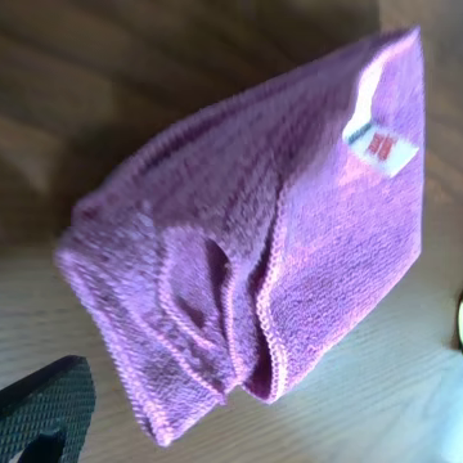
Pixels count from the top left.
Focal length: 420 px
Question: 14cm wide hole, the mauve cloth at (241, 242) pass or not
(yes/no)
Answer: Yes

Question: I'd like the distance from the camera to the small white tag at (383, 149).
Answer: 14.0cm

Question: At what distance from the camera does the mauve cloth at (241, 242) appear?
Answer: 10.3cm

